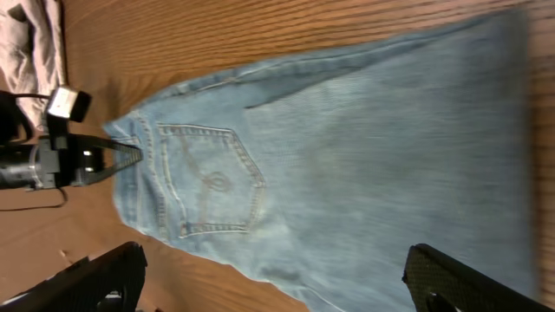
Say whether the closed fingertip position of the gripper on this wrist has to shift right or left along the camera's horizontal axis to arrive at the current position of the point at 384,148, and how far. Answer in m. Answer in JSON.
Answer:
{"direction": "right", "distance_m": 0.078}

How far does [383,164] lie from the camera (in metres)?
0.20

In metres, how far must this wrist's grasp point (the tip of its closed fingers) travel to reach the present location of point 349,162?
0.14

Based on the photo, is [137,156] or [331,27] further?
[137,156]

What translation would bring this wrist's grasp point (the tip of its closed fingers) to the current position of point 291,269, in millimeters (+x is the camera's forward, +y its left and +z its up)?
(205, -18, -88)

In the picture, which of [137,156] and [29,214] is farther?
[29,214]

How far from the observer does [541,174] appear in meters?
0.15

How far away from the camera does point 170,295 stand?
0.54 metres

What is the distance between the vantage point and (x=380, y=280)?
0.23 metres

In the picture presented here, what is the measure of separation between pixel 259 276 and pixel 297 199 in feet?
0.39

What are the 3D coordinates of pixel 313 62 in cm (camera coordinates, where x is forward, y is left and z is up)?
(21.2, -2.9, 7.0)

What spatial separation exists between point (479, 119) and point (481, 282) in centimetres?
12.8

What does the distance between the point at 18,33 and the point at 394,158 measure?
63.6 cm

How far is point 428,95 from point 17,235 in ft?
3.31

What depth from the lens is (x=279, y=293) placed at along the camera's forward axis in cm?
32.7

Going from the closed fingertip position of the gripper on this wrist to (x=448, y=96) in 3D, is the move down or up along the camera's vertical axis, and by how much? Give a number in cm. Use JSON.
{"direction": "up", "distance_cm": 6.9}

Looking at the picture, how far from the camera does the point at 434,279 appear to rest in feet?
0.26

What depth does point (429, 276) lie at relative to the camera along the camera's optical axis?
81mm

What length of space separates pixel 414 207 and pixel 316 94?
0.361 feet

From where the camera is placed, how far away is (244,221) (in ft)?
1.05

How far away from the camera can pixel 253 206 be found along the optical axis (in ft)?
1.00

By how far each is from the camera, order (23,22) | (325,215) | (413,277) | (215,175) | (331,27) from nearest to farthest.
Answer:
(413,277) < (331,27) < (325,215) < (215,175) < (23,22)

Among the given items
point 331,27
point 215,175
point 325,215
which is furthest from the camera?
point 215,175

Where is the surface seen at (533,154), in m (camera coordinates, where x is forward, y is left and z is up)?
(0.150, -0.139, 0.000)

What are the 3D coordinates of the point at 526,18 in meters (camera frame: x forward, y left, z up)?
(0.136, -0.123, 0.067)

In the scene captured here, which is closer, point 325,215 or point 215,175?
point 325,215

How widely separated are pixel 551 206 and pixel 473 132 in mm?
55
